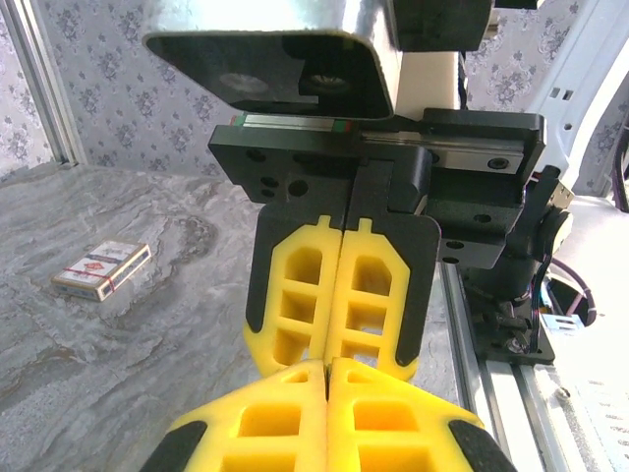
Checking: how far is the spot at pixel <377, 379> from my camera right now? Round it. Approximately 8 centimetres.
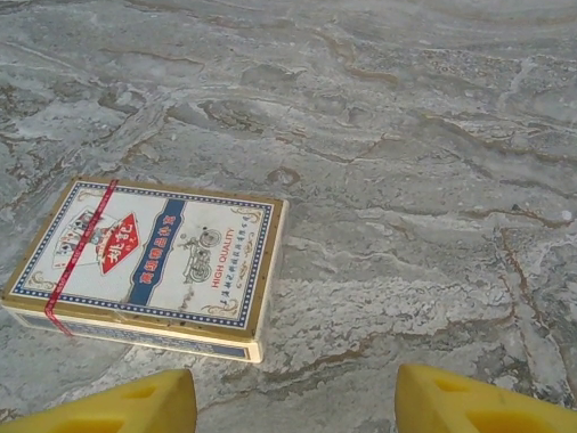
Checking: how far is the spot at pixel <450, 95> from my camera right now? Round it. Approximately 24 centimetres.
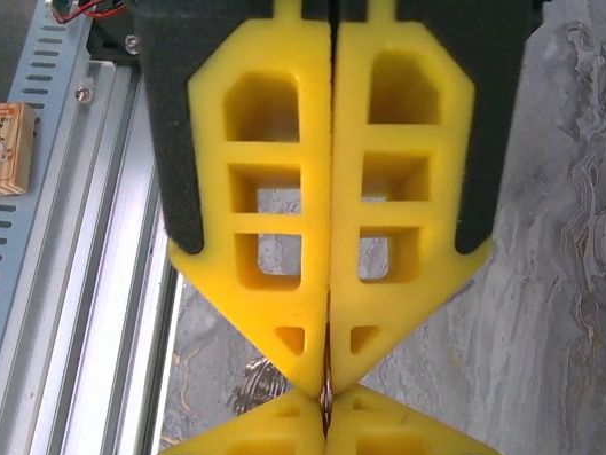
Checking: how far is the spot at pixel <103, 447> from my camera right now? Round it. Approximately 25 centimetres.
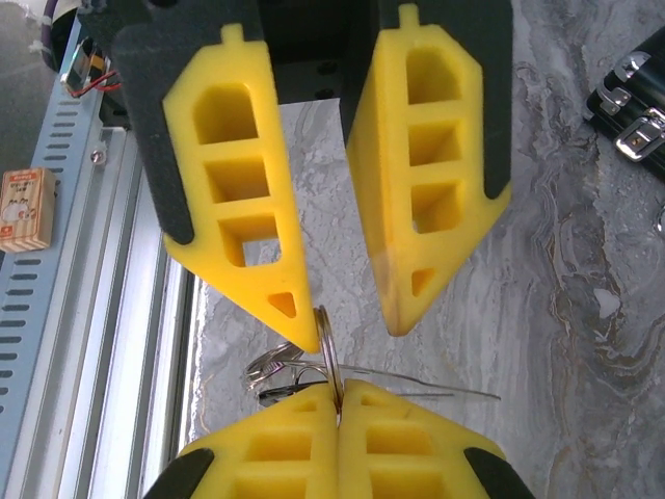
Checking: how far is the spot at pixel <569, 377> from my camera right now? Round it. Approximately 27 centimetres.
